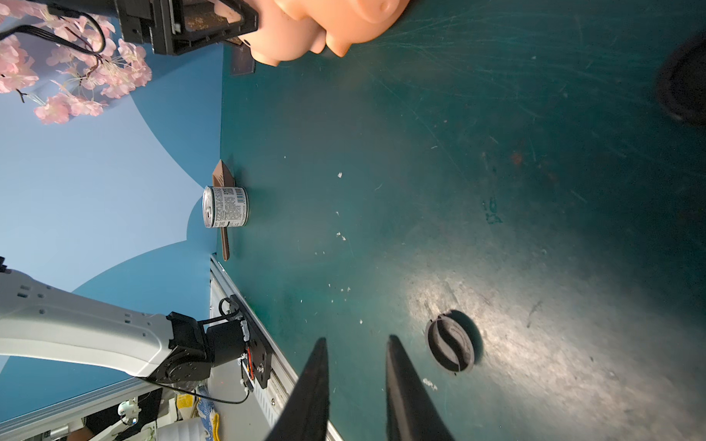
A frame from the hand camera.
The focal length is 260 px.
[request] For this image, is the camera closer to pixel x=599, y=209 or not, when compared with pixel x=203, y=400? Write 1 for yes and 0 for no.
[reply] 1
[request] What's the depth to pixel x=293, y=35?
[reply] 10.1 in
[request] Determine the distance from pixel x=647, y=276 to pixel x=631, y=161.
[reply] 1.9 in
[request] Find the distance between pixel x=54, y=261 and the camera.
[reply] 21.8 in
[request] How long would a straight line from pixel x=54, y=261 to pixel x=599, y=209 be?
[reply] 34.6 in
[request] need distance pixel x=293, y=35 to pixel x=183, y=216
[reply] 23.0 in
